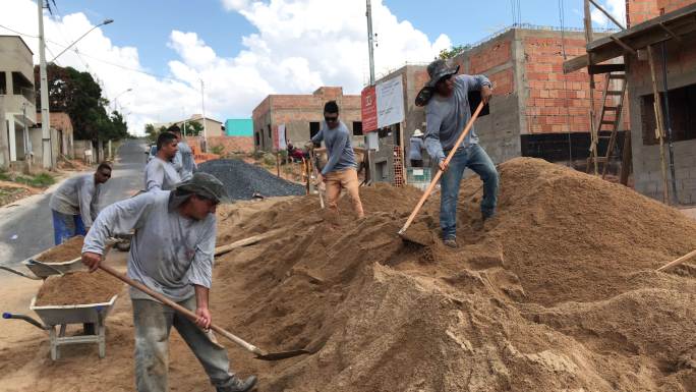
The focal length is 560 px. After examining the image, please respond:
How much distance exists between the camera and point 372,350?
2.91 metres

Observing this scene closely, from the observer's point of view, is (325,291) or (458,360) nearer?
(458,360)

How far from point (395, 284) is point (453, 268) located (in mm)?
865

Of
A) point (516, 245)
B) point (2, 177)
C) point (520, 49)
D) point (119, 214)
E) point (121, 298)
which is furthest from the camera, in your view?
point (2, 177)

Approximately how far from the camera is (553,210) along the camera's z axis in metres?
4.57

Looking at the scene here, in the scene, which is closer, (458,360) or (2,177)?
(458,360)

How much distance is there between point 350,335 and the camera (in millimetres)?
3176

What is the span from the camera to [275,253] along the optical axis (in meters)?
7.52

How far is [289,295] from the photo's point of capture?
5191 mm

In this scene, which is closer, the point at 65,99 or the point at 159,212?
the point at 159,212

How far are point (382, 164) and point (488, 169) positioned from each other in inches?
779

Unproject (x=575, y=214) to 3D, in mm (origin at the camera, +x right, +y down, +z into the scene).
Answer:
(1817, 146, 4461)

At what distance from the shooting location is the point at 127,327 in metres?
5.39

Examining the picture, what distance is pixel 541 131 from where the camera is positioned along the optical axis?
15.8 metres

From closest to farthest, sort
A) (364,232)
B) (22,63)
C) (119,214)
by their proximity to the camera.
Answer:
(119,214) < (364,232) < (22,63)

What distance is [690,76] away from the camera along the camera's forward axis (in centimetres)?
916

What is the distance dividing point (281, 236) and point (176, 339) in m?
3.71

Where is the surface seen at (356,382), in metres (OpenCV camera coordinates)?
(0.04, 0.92, 2.76)

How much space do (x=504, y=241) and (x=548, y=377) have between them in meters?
2.02

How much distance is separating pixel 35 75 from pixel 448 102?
144ft

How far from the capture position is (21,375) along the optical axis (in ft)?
14.2

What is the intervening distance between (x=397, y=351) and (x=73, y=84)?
4440cm

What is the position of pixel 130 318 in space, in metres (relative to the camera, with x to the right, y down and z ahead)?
(-2.23, 1.25, 5.73)
